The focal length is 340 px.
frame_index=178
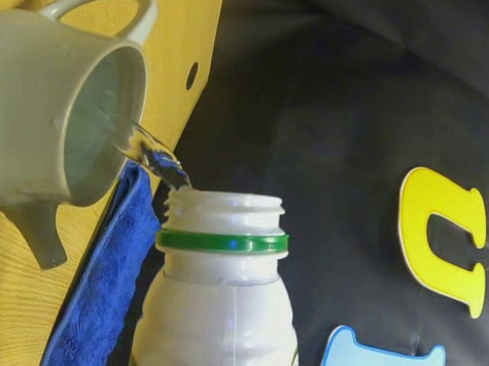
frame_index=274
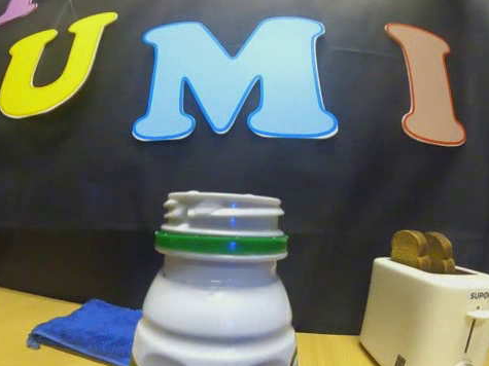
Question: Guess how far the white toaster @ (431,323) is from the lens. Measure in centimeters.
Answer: ~27.5 centimeters.

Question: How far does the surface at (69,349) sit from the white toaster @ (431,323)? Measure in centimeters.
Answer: ~45.6 centimeters.

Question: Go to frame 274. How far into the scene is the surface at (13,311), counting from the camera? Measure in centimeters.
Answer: ~47.6 centimeters.

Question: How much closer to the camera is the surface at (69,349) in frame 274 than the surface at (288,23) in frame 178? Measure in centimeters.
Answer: 30.2 centimeters.

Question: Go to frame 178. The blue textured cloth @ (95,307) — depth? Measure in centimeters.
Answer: ~29.7 centimeters.

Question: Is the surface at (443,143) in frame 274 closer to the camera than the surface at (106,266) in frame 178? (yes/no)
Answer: No.

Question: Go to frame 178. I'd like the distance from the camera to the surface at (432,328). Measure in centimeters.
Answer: ~48.2 centimeters.

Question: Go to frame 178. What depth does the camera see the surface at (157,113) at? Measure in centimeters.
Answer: ~43.6 centimeters.

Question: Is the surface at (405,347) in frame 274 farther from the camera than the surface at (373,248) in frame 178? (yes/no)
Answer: No.

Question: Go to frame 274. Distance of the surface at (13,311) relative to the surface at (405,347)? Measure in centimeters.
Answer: ~67.2 centimeters.

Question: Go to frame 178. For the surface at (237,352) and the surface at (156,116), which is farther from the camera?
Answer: The surface at (156,116).

